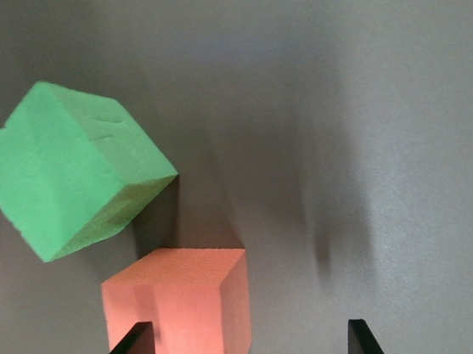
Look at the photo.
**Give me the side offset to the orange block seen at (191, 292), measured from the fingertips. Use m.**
0.026 m to the left to line up with the orange block seen at (191, 292).

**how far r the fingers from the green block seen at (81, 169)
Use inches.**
About 4.2 in from the green block seen at (81, 169).

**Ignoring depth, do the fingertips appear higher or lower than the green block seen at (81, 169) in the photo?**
In the photo, the fingertips appear lower than the green block seen at (81, 169).

